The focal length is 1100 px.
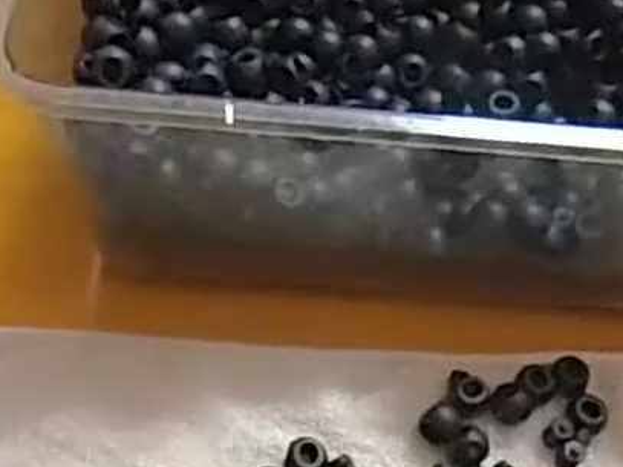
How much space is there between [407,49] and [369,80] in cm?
2.4

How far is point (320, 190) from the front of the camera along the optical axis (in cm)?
39.4

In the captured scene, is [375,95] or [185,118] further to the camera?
[375,95]

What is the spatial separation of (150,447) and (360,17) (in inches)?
7.83

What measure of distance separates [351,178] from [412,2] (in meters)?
0.106

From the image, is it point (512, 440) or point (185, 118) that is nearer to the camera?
point (185, 118)

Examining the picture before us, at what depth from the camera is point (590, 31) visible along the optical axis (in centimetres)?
44.2

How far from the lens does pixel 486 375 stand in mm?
432

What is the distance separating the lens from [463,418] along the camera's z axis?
0.411 metres

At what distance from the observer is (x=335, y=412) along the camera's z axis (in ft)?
1.374

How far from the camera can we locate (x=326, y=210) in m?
0.392

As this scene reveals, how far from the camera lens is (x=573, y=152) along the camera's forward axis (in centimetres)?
32.6

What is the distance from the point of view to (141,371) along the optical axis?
42.2 centimetres

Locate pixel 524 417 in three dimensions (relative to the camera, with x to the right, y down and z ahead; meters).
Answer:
(0.081, 0.070, 0.419)

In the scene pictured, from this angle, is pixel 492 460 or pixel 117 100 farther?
pixel 492 460

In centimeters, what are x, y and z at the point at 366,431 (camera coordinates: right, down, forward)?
(2.1, 7.4, 41.6)

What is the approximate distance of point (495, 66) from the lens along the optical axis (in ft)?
1.462

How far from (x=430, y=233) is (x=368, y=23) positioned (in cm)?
10.4

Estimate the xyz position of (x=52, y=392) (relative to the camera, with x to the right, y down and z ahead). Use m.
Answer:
(-0.095, 0.058, 0.411)

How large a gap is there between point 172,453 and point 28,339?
0.070 meters

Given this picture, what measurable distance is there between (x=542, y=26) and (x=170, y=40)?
0.153m
